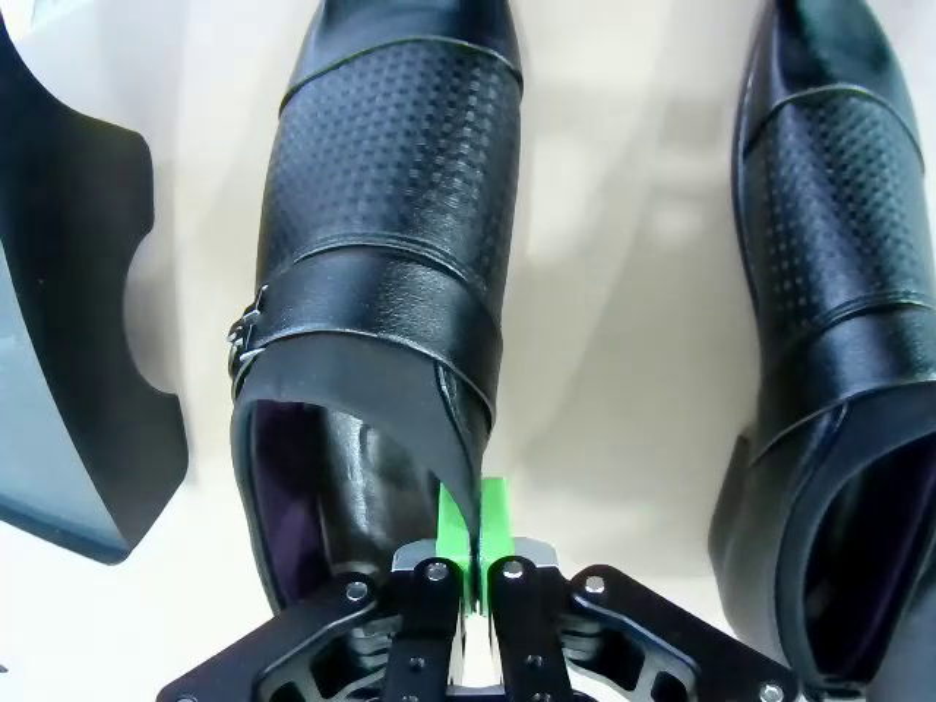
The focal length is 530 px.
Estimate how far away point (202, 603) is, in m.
0.268
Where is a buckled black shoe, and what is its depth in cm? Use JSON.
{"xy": [366, 357], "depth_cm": 11.4}
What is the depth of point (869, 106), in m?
0.125
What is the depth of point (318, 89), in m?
0.151
